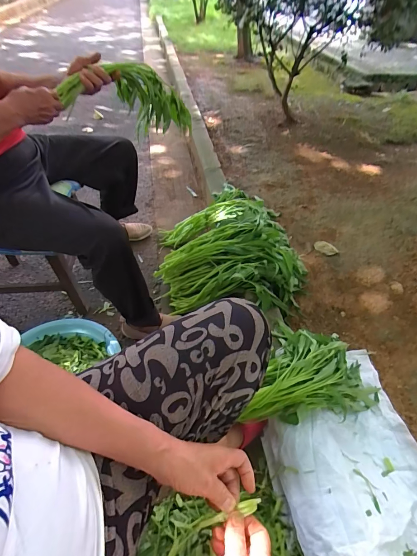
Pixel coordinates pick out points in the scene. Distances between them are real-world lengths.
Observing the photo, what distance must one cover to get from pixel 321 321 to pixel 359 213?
25.20 inches

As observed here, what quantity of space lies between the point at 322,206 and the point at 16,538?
140.5 centimetres

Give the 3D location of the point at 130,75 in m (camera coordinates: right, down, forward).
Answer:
(-0.185, -0.478, 0.727)

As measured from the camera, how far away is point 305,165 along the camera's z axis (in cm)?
159.2

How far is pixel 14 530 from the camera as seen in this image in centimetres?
24.1

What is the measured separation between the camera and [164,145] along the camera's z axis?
1.764 m

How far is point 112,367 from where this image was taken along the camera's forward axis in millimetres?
435

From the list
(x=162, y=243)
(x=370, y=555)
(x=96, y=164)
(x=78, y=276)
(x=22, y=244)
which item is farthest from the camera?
(x=162, y=243)

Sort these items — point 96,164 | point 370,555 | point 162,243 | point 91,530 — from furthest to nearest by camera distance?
point 162,243
point 96,164
point 370,555
point 91,530

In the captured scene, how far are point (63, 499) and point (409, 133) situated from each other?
240.3cm

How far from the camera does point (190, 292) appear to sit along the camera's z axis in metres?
1.017

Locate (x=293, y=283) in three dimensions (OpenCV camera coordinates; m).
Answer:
(0.256, 0.016, 0.933)

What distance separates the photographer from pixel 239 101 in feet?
6.614

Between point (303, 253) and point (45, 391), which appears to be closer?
point (45, 391)

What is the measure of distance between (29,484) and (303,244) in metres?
1.094

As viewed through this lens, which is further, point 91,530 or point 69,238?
point 69,238

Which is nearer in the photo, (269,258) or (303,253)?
(269,258)

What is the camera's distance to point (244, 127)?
181.5cm

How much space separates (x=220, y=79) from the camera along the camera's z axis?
2.075 meters

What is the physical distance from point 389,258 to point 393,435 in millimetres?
625

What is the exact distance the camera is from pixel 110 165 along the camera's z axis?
2.983ft

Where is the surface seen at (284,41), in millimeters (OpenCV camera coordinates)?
(378, -1172, 1520)

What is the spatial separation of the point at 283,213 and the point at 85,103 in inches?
63.24
